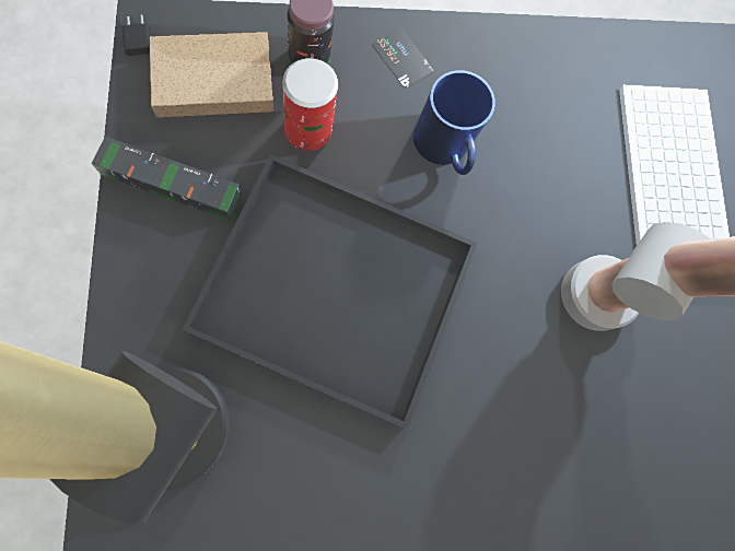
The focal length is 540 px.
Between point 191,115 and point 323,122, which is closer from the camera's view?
point 323,122

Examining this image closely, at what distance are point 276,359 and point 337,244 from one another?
6.76 inches

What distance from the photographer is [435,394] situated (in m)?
0.699

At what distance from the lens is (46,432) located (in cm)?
31.9

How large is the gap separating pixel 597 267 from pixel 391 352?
29.4 centimetres

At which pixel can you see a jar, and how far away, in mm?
(310, 30), 686 mm

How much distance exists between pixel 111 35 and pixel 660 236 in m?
1.454

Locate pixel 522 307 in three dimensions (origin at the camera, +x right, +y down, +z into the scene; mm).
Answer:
(206, 43, 740)

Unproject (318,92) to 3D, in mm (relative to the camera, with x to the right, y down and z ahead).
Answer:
(-58, -217, 639)

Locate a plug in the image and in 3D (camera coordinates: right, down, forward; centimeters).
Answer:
(136, 37), at (-32.5, -33.5, 74.1)

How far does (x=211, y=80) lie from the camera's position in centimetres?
72.4

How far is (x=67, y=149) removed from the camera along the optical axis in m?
1.353

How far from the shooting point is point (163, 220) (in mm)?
703

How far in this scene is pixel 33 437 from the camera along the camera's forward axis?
0.310 meters

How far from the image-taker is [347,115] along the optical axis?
772 millimetres

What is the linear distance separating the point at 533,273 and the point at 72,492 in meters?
0.596

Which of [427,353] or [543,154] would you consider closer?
[427,353]

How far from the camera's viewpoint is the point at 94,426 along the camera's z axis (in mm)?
366

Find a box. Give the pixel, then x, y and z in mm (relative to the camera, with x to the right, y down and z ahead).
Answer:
[166, 178], at (-258, -124, 678)

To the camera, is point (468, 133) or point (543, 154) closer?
point (468, 133)
